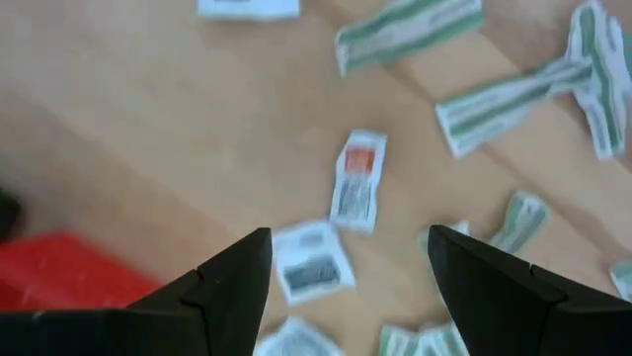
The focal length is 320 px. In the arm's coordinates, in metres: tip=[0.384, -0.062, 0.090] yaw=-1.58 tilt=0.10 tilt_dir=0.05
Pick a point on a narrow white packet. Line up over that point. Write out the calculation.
Narrow white packet: pixel (360, 158)
Where the gripper would land: (336, 174)
Error right in the image ≈ 0.015 m
Error up in the image ≈ 0.010 m
Image right, in the arm's axes = (cos(yaw), sin(yaw)) = (cos(-1.58), sin(-1.58)) = (-0.009, -1.000)
Image up, in the arm's axes = (-sin(yaw), cos(yaw)) = (1.000, -0.009)
Move = error right × image right + error up × image up = 0.015 × (-0.009, -1.000) + 0.010 × (1.000, -0.009) = (0.010, -0.015) m
Goal = tip + move = (0.384, -0.062) + (0.010, -0.015) = (0.394, -0.077) m
Distance to move = √(0.010² + (-0.015)²) = 0.018 m
Lined up already (within 0.02 m)? 0.018 < 0.02, so yes
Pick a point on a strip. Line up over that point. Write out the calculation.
Strip: pixel (416, 24)
Where the gripper would land: (336, 174)
Error right in the image ≈ 0.042 m
Error up in the image ≈ 0.084 m
Image right, in the arm's axes = (cos(yaw), sin(yaw)) = (cos(-1.58), sin(-1.58)) = (-0.009, -1.000)
Image up, in the arm's axes = (-sin(yaw), cos(yaw)) = (1.000, -0.009)
Move = error right × image right + error up × image up = 0.042 × (-0.009, -1.000) + 0.084 × (1.000, -0.009) = (0.084, -0.043) m
Goal = tip + move = (0.384, -0.062) + (0.084, -0.043) = (0.468, -0.105) m
Distance to move = √(0.084² + (-0.043)²) = 0.094 m
Lined up already (within 0.02 m)? 0.094 ≥ 0.02, so no
